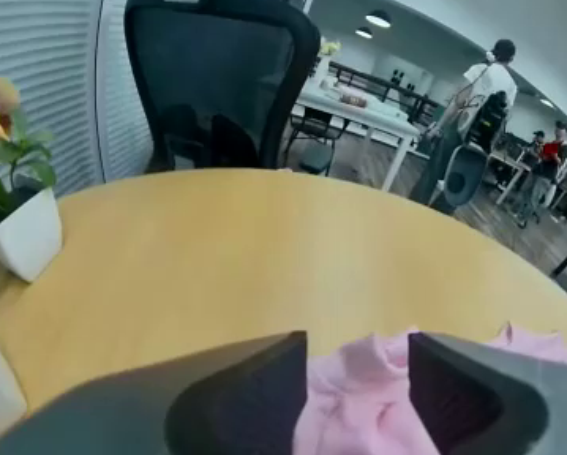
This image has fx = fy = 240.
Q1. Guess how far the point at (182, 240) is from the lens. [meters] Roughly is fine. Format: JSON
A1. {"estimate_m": 0.26}

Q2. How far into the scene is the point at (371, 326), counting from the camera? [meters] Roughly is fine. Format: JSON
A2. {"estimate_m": 0.20}

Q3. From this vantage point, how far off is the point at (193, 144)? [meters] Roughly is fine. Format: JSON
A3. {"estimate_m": 0.62}

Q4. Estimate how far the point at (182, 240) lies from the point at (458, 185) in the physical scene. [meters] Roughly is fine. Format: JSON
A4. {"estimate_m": 1.75}

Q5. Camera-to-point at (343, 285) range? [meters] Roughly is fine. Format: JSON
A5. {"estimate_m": 0.24}

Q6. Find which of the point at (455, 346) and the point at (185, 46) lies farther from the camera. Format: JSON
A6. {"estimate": "point at (185, 46)"}

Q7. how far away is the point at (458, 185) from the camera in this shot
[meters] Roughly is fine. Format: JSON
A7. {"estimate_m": 1.36}

